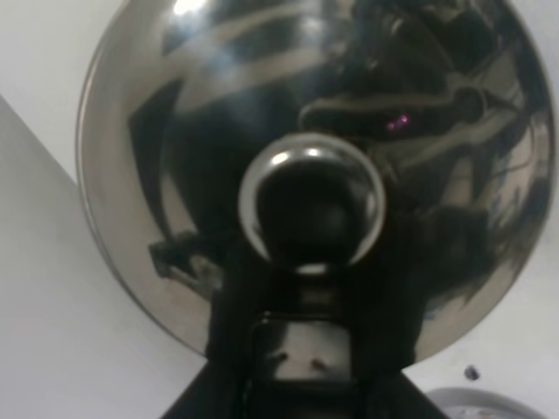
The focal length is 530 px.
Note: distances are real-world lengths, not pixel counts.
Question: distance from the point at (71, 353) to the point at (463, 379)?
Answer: Approximately 12.4 inches.

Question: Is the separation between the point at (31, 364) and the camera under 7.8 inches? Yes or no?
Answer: No.

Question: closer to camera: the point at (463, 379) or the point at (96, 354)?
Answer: The point at (463, 379).

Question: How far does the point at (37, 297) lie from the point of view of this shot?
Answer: Approximately 17.5 inches.

